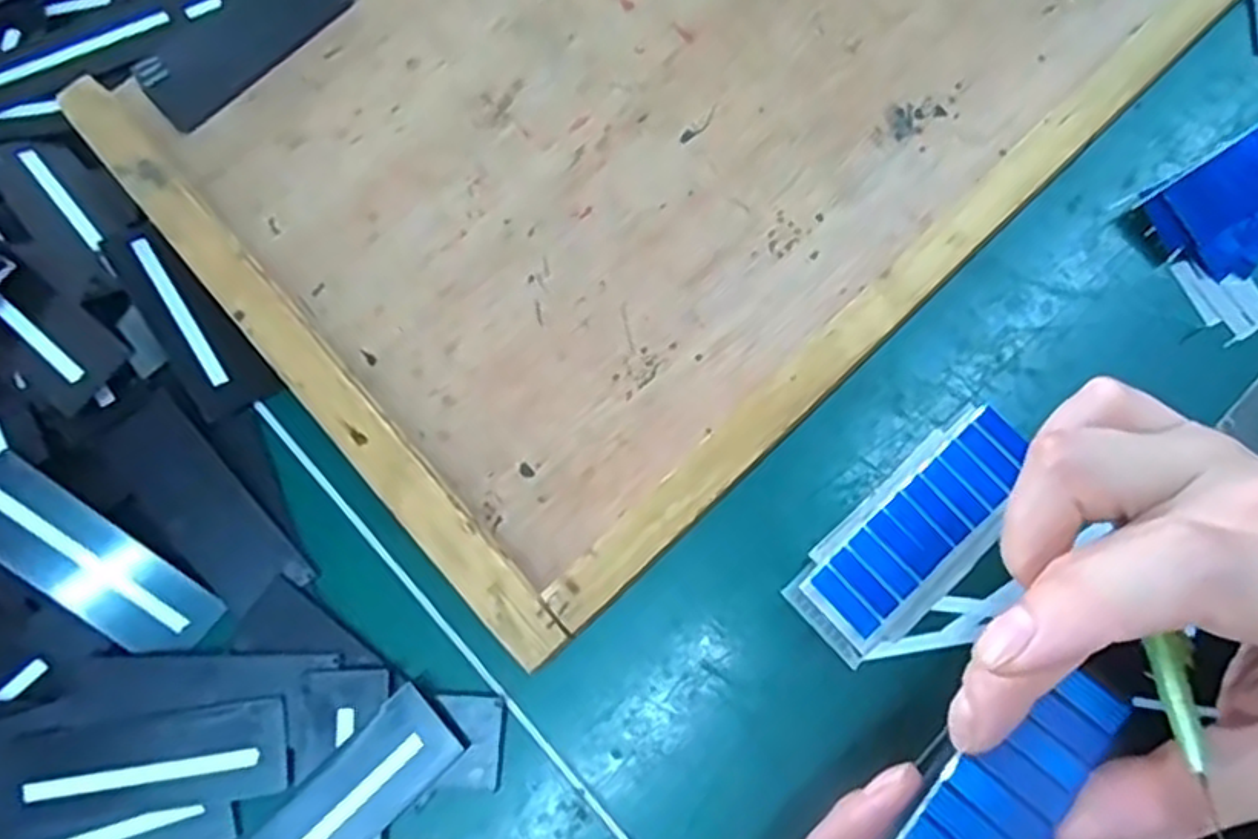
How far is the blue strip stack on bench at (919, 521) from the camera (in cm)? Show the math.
Endpoints: (821, 638), (1026, 440)
Actual size ≈ 9.8 cm
Size in pixels = √((1026 − 821)² + (638 − 440)²) = 285 px
Focal length ≈ 870 px
Depth = focal length × actual size / size in pixels = 870 × 9.8 / 285 = 29.9 cm
